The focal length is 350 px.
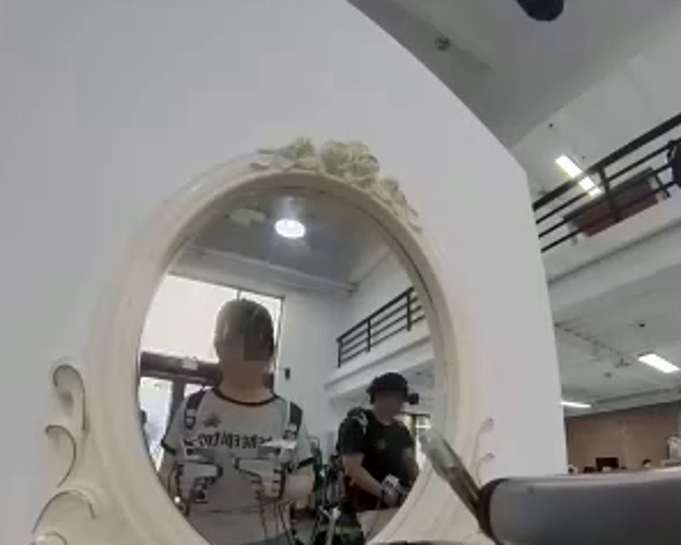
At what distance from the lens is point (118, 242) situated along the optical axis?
38.9 centimetres

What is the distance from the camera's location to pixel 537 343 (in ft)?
2.241

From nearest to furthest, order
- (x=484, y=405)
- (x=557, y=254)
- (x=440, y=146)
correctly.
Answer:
(x=484, y=405)
(x=440, y=146)
(x=557, y=254)

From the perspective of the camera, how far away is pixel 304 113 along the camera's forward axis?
1.994 ft

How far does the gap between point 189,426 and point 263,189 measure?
1.091 ft

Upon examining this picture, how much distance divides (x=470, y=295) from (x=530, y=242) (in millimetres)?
378

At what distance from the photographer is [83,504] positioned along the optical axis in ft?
0.828

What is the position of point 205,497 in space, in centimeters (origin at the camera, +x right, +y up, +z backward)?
(-15.9, -24.0, -32.2)

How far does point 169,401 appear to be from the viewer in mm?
359

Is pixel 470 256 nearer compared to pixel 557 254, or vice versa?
pixel 470 256

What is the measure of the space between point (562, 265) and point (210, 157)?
3437 millimetres

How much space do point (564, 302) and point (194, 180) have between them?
3.468 meters

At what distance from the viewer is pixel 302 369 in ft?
1.531

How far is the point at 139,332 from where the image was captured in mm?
361

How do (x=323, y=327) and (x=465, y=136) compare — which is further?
(x=465, y=136)

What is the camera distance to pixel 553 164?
301.3 centimetres

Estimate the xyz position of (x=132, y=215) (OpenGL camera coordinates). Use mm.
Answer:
(-252, 80, -414)

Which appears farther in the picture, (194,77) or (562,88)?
(562,88)

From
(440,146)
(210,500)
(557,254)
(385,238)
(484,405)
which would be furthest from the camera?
(557,254)

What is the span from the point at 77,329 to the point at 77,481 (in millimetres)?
155

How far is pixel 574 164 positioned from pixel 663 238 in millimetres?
1079

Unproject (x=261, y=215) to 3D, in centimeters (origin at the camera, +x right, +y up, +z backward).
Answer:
(-11.3, 8.4, -51.6)

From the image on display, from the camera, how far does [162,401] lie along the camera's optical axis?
0.354 m
